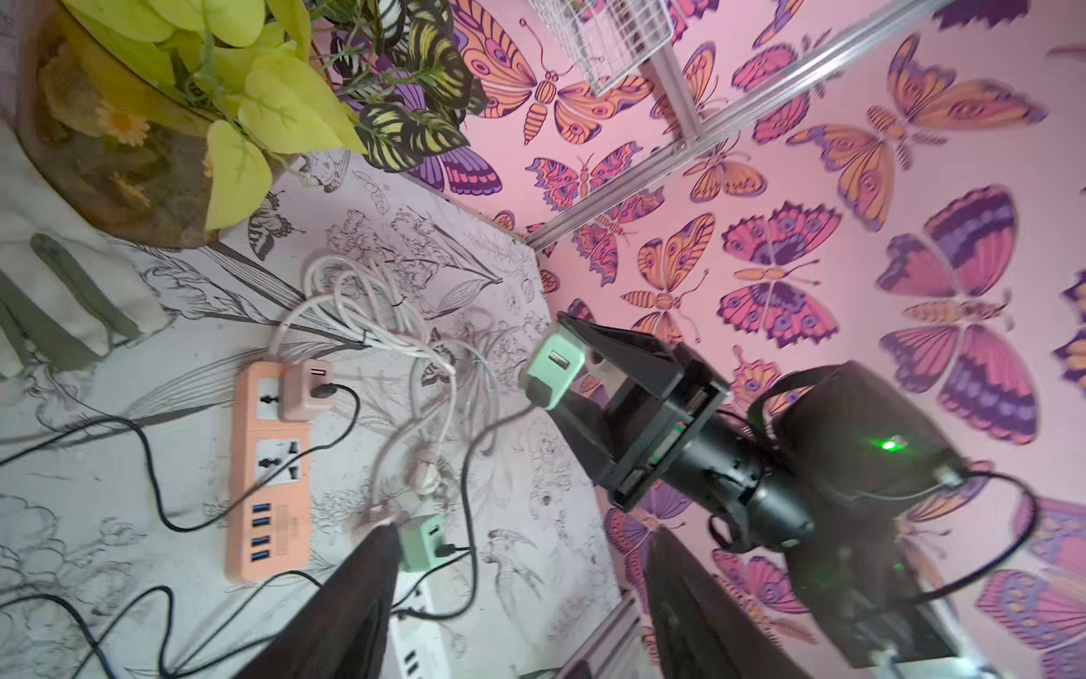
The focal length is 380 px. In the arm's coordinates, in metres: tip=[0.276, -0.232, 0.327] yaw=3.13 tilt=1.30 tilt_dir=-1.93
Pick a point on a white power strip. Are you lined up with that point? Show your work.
White power strip: at (416, 658)
Spot straight below the gripper: (151, 610)
Offset right in the image: about 0.210 m
Offset up in the image: about -0.026 m
Image right, in the arm's axes = (cos(yaw), sin(yaw)) = (cos(3.13), sin(3.13)) = (-1.000, 0.012)
Image up, in the arm's axes = (-sin(yaw), cos(yaw)) = (-0.012, -1.000)
Move = offset right * image right + offset up * image up = 0.210 * (-1.000, 0.012) + (-0.026) * (-0.012, -1.000) = (-0.210, 0.029) m
Goal = tip + move = (0.276, -0.232) + (-0.210, 0.029) = (0.066, -0.203) m
Length of the move = sqrt((-0.210)^2 + 0.029^2) = 0.212 m
Lined up (within 0.02 m)? 0.212 >= 0.02, so no
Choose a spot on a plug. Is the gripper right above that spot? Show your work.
Plug: at (307, 378)
Spot straight below the gripper: (151, 610)
Offset right in the image: about 0.013 m
Offset up in the image: about 0.145 m
Image right, in the arm's axes = (cos(yaw), sin(yaw)) = (cos(3.13), sin(3.13)) = (-1.000, 0.012)
Image up, in the arm's axes = (-sin(yaw), cos(yaw)) = (-0.012, -1.000)
Move = offset right * image right + offset up * image up = 0.013 * (-1.000, 0.012) + 0.145 * (-0.012, -1.000) = (-0.015, -0.145) m
Goal = tip + move = (0.276, -0.232) + (-0.015, -0.145) = (0.261, -0.377) m
Length of the move = sqrt((-0.015)^2 + (-0.145)^2) = 0.146 m
Lined up (within 0.02 m)? 0.146 >= 0.02, so no
